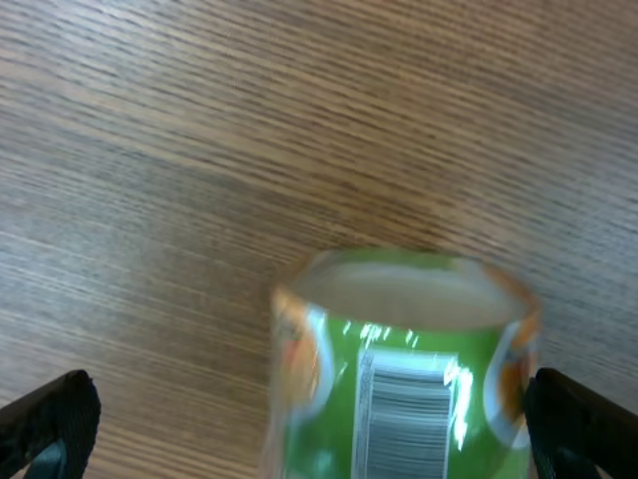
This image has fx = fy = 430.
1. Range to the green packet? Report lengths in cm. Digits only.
9.5
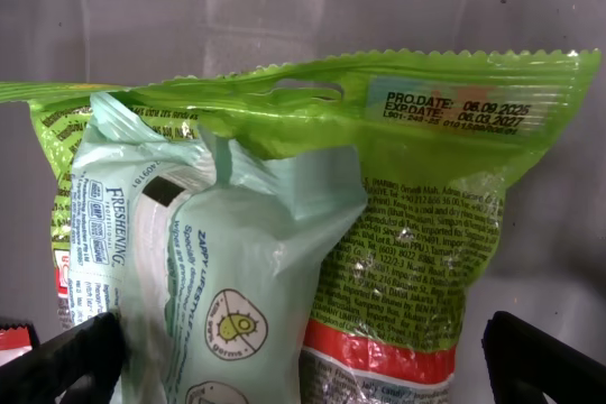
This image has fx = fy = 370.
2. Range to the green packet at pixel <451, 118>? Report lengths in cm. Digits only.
8.5
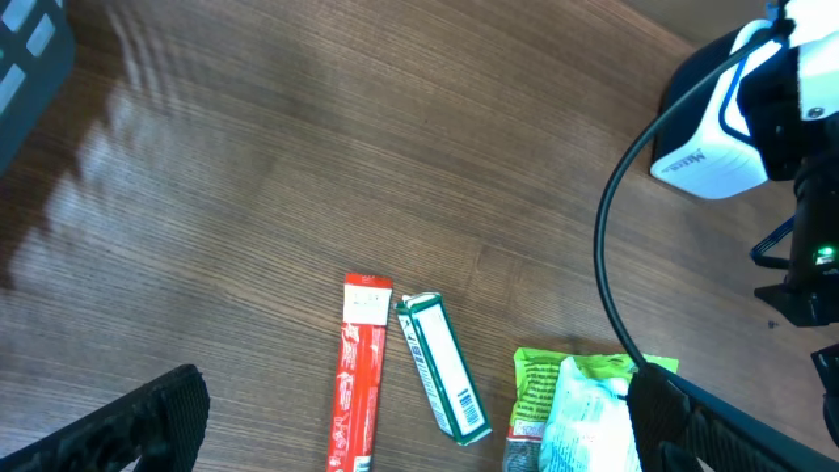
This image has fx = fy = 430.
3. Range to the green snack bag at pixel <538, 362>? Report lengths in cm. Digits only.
30.7
